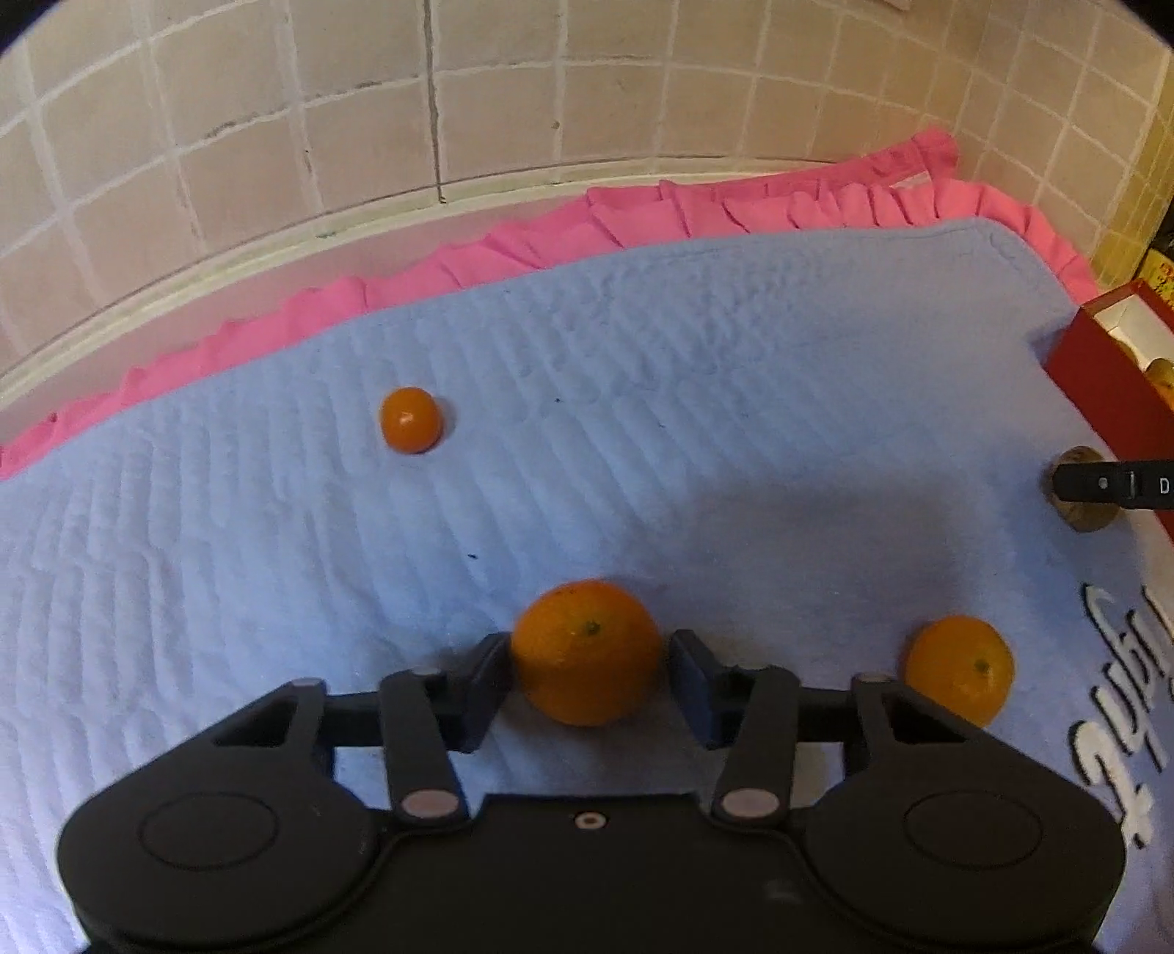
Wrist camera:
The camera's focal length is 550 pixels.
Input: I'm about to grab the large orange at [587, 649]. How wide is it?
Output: 4.0 cm
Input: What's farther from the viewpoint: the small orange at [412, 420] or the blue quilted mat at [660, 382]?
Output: the blue quilted mat
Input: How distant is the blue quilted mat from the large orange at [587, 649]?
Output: 13.7 cm
